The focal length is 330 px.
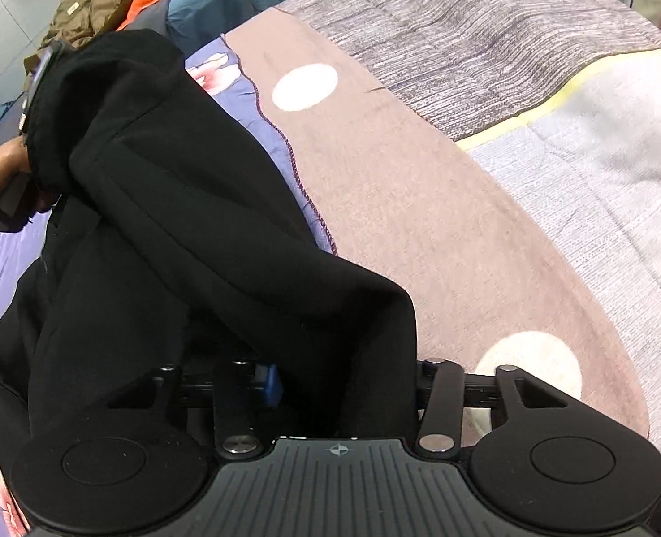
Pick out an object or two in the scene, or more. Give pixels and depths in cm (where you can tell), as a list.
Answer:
- brown jacket (89, 10)
- patchwork bedspread (416, 208): 21.2 cm

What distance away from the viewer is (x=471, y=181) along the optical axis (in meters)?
0.208

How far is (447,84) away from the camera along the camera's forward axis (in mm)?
247

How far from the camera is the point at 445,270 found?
0.191m

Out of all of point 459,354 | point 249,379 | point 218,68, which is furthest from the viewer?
point 218,68

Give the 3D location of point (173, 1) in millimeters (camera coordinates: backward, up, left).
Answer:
(-506, 591, 357)

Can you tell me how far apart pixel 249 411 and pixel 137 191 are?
0.349ft

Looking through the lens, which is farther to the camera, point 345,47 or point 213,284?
point 345,47

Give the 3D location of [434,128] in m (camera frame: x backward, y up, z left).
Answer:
(-0.233, 0.107, -0.079)

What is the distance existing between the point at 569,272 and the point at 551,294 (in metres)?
0.021

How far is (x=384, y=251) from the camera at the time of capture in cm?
20.6

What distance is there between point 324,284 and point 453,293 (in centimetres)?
9.8

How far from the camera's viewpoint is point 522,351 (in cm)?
16.1

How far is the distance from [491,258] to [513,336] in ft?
0.160

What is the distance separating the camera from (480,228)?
0.637 feet

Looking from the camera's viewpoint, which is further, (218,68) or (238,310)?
(218,68)

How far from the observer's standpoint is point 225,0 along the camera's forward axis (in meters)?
0.558

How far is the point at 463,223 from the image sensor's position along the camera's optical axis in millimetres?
199
